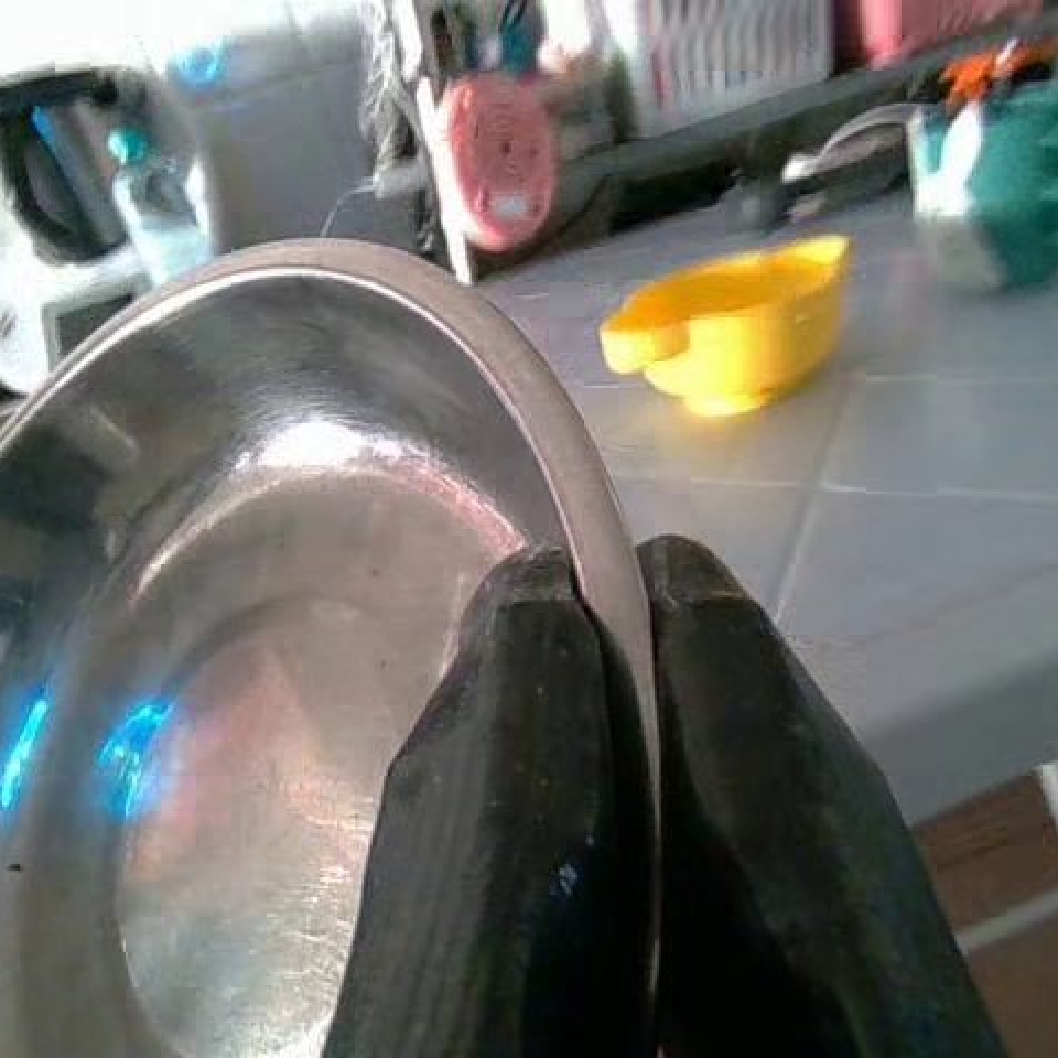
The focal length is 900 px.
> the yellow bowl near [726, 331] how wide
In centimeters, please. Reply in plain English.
The yellow bowl near [726, 331] has a width of 11.1 centimeters.
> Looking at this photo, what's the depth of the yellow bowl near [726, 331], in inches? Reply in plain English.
The depth of the yellow bowl near [726, 331] is 15.4 inches.
